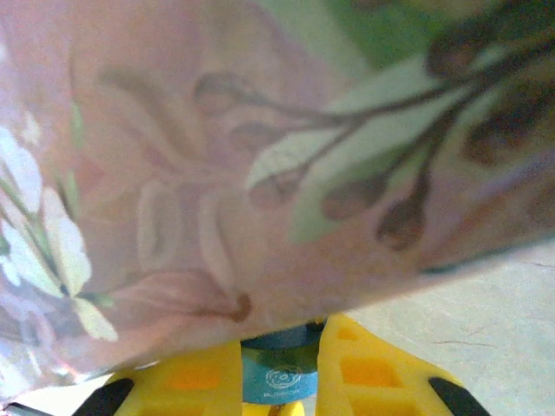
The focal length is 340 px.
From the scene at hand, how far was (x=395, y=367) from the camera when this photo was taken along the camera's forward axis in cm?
6.5

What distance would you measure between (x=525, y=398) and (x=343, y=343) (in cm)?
9.0

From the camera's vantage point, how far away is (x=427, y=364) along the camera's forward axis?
0.216 ft

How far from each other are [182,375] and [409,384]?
0.042m

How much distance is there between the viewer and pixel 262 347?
0.279 feet

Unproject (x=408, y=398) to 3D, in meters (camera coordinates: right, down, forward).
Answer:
(0.023, 0.032, 0.057)

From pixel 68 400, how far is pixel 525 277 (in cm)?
43.1

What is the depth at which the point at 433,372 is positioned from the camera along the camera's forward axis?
6.3 centimetres

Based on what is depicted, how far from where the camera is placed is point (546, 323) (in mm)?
103

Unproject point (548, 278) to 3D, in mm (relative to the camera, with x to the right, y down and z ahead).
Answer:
(80, 20, 98)

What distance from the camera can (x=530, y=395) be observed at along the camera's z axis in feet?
0.376

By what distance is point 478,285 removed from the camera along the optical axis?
0.108m

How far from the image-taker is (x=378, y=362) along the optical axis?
0.227 feet

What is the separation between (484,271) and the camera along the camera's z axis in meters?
0.105

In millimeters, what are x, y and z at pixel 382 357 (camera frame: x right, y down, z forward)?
(22, 30, 69)

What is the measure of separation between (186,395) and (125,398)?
0.010m
